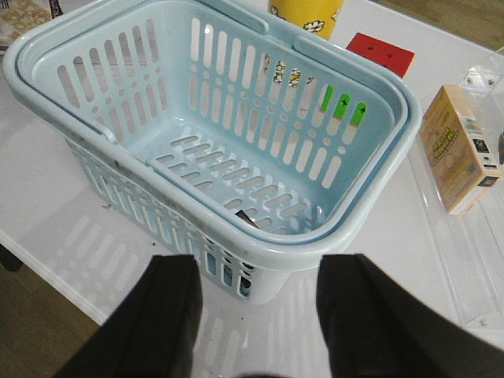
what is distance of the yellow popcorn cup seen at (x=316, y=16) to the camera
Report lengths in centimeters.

51.6

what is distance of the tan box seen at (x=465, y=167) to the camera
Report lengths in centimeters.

46.2

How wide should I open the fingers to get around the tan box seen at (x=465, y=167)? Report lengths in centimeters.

8.2

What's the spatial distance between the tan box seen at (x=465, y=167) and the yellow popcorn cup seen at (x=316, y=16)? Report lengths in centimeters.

26.7

